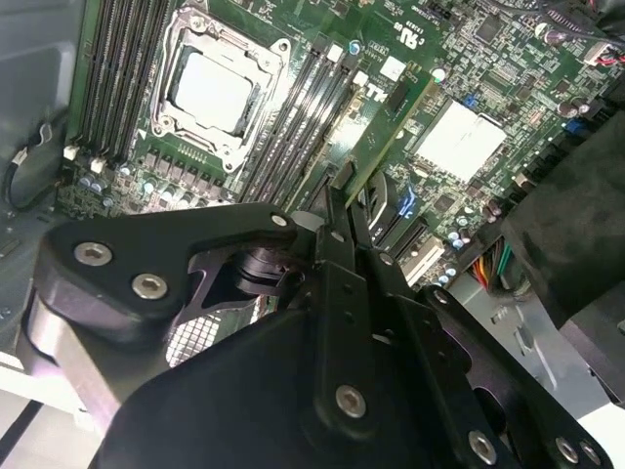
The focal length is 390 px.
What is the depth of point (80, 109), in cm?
27.3
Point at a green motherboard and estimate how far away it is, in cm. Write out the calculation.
Location: (441, 95)
Edges: (76, 71), (535, 157)
Apparent size = sqrt((535 - 76)^2 + (157 - 71)^2) = 467 px
Real size ≈ 31.9 cm
Distance from the camera = focal length * real size / apparent size = 390 * 31.9 / 467 = 26.6 cm
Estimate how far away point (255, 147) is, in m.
0.277
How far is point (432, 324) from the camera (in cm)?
9.5
